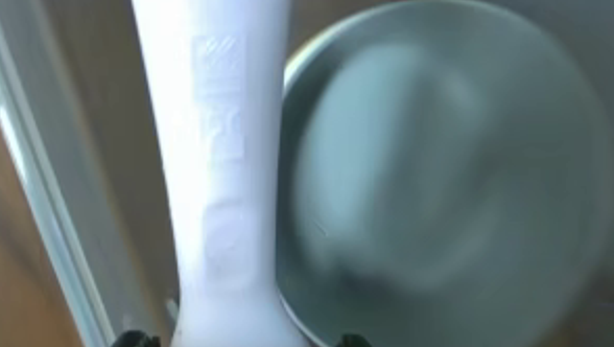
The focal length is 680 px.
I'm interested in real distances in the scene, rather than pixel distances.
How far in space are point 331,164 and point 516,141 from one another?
0.07 metres

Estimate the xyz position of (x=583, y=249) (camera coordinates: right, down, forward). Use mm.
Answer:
(89, 24, 231)

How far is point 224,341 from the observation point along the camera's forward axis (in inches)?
3.47

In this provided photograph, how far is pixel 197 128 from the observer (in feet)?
0.25

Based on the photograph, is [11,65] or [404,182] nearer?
[11,65]

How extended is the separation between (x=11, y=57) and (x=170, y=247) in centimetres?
9.2

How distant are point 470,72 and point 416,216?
0.187 feet

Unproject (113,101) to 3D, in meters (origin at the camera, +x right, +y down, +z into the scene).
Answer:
(-0.072, -0.027, 0.246)

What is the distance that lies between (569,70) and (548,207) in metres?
0.05

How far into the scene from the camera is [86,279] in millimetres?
251

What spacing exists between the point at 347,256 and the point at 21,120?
131 millimetres

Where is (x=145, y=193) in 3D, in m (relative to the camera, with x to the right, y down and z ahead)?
(-0.062, 0.007, 0.253)

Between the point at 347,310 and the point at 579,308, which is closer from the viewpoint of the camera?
the point at 347,310

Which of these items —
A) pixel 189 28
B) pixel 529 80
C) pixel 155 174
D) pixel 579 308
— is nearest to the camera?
pixel 189 28

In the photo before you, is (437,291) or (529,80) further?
(437,291)

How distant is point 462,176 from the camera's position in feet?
0.86

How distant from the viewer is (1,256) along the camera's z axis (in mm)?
241

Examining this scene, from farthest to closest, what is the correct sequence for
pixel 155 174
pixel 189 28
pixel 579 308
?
pixel 579 308
pixel 155 174
pixel 189 28

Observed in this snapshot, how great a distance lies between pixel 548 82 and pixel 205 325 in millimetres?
174

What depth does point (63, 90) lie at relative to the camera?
240 mm

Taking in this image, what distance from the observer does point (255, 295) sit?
0.288 feet

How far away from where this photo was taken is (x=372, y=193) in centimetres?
26.0

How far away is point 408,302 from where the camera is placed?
0.25m
